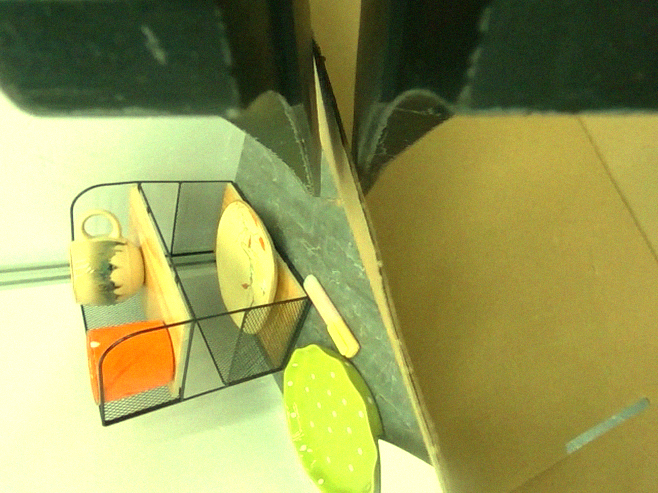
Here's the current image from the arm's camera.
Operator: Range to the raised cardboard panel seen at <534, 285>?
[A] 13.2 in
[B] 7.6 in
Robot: B
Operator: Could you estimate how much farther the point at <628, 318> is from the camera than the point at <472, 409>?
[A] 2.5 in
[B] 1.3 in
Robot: B
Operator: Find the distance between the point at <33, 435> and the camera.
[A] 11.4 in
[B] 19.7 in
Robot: B
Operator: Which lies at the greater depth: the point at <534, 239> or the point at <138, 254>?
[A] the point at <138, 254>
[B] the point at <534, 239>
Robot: A
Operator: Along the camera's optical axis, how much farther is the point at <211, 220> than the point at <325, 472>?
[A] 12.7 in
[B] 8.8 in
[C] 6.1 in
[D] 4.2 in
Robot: B
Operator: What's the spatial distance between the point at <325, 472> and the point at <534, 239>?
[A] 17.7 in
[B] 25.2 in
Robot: A
